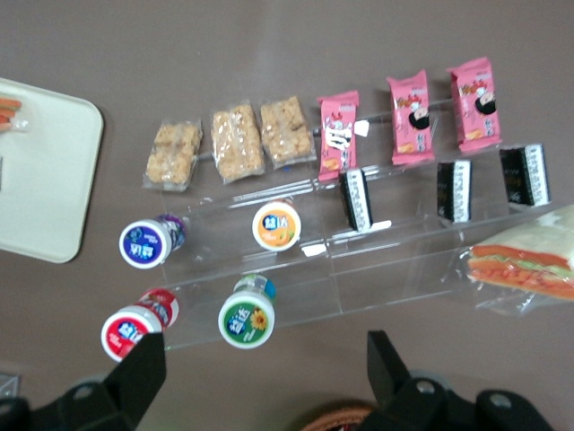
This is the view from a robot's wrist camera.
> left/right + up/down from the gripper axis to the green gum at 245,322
left by 3.6 cm and down by 7.3 cm
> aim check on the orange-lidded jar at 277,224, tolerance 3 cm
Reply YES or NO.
YES
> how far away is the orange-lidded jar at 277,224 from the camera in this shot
38.7 cm
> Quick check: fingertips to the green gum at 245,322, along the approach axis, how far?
17.3 cm
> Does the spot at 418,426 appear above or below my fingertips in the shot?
below
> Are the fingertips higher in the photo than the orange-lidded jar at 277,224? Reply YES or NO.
NO
